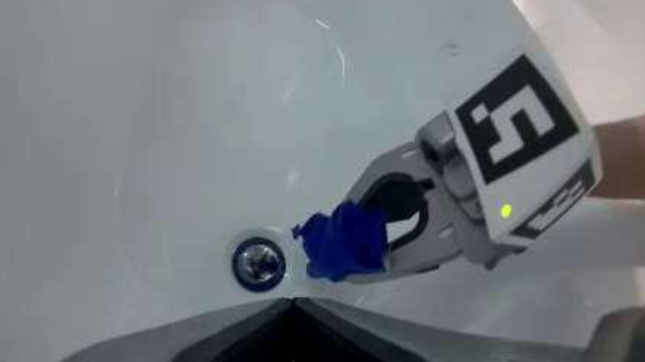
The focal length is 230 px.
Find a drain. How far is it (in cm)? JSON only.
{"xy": [257, 263], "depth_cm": 24.1}
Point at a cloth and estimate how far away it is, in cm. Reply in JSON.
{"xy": [340, 245], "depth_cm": 15.0}
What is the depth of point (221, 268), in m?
0.226
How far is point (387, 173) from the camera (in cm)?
16.3
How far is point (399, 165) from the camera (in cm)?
15.6
